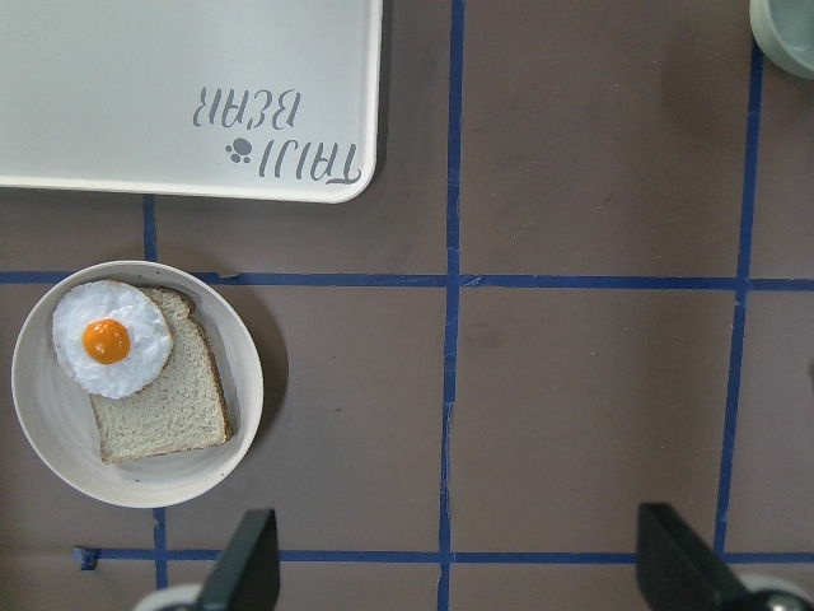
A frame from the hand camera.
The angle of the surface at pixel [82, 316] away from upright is 76 degrees.
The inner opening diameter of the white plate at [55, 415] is 0.189 m.
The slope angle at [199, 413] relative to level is 4 degrees.
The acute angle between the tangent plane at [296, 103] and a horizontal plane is 0 degrees.
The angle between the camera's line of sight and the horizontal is 83 degrees.
